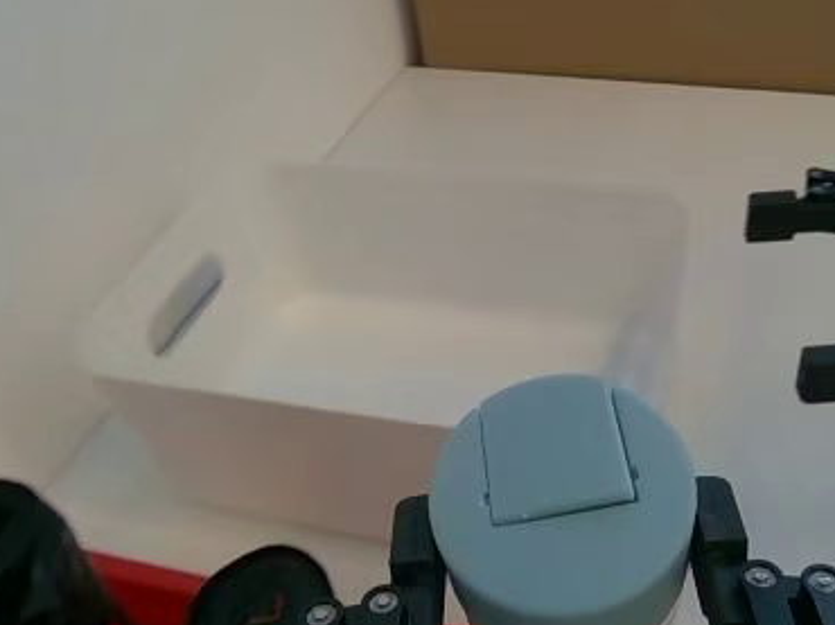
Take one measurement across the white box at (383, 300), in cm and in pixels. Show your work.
Physical size ≈ 22.1 cm
Edge pixels: (365, 534), (394, 172)
Size in pixels = √((394 − 365)² + (534 − 172)²) = 363 px
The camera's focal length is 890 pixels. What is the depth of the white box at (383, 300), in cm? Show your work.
Depth = focal length × physical size ÷ size in pixels = 890 × 22.1 ÷ 363 = 54.2 cm
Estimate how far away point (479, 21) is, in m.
0.89
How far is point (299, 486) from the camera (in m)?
0.45
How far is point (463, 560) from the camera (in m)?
0.17
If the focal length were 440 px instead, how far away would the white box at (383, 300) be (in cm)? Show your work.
Depth = focal length × physical size ÷ size in pixels = 440 × 22.1 ÷ 363 = 26.8 cm
